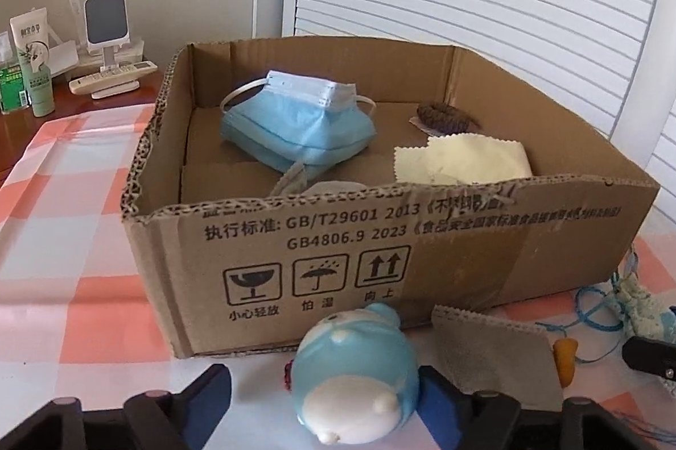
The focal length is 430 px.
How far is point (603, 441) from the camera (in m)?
0.072
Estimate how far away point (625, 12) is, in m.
0.305
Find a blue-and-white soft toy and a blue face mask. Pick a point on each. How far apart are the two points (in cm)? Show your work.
Blue-and-white soft toy: pixel (355, 382), depth ≈ 11.8 cm
Blue face mask: pixel (304, 120), depth ≈ 21.9 cm
Gap across the image ≈ 11.5 cm
Depth gap = 21.9 − 11.8 = 10.1 cm
Distance = √(gap across the image² + depth gap²) = √(11.5² + 10.1²) = 15.3 cm
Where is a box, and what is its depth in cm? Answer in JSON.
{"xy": [241, 269], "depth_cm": 13.9}
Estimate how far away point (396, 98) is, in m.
0.361
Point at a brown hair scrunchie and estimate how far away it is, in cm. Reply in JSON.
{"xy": [437, 115], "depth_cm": 30.2}
